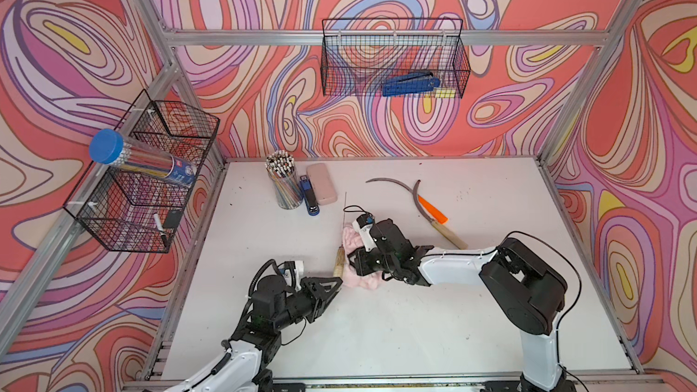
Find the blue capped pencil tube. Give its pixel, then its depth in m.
(108, 146), 0.634 m
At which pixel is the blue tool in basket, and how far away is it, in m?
(426, 82), 0.874 m
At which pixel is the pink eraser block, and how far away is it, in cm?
(323, 182), 112.4 cm
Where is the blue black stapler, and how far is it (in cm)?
(308, 193), 107.9 cm
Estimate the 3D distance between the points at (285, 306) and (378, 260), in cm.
23.3
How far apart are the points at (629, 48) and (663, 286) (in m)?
0.586
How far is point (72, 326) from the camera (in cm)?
64.5
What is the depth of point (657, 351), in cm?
79.1
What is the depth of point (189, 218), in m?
1.068
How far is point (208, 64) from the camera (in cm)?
98.5
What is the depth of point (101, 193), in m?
0.666
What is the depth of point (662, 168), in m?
0.758
